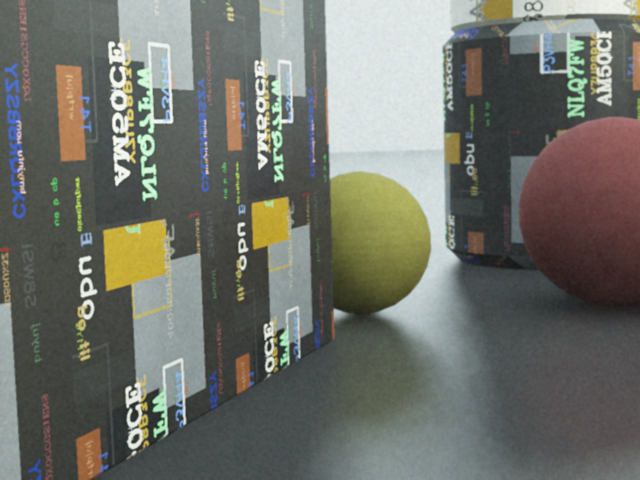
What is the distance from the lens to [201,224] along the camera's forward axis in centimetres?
20.0

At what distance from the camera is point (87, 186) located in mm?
164

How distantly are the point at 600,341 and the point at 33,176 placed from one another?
0.163 meters

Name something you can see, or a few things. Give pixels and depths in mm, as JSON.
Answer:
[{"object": "jar", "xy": [524, 105], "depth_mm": 383}]

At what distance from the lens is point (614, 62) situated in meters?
0.380

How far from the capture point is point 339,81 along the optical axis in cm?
259.3

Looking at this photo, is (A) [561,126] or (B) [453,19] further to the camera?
(B) [453,19]

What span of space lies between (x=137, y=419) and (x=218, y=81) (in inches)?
2.75

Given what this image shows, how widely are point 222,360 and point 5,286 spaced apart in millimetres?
71

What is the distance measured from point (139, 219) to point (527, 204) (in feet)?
0.515

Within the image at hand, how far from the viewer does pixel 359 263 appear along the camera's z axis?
0.950 feet

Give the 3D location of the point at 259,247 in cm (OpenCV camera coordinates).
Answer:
(-1.3, 0.2, 22.6)

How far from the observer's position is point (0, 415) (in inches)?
5.68

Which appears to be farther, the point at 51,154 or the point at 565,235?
the point at 565,235

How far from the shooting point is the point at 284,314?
240mm

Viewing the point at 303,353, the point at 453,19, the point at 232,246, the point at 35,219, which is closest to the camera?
the point at 35,219

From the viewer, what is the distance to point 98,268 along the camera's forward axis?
0.548 feet

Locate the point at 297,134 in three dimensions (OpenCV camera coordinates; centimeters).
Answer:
(-0.5, -2.5, 24.6)
